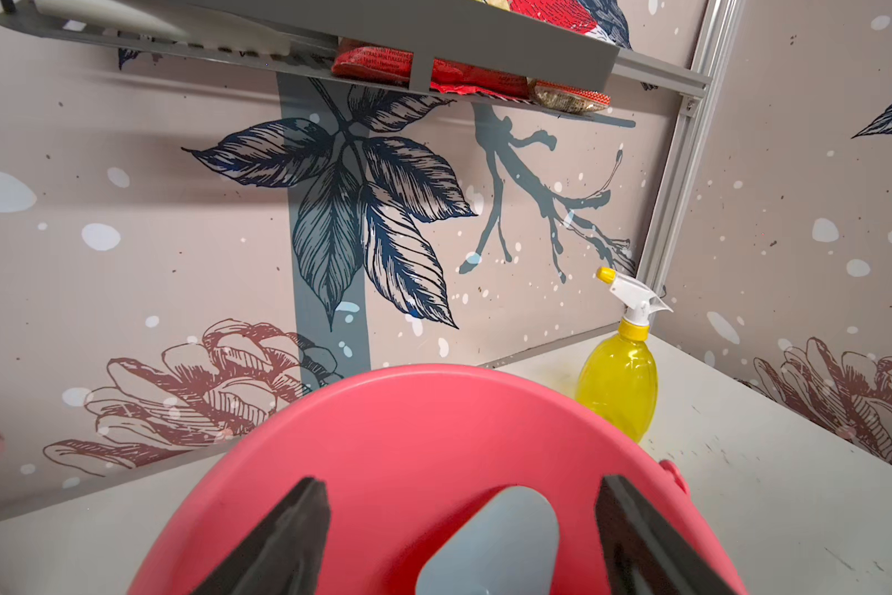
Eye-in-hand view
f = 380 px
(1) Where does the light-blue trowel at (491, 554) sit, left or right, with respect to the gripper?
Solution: Right
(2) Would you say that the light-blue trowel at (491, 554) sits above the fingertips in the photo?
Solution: No
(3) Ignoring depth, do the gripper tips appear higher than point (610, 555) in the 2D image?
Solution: Yes
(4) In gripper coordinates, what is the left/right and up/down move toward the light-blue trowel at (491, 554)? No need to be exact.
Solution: 2 centimeters to the right / 15 centimeters down
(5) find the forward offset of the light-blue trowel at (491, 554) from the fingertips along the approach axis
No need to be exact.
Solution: 7 centimeters
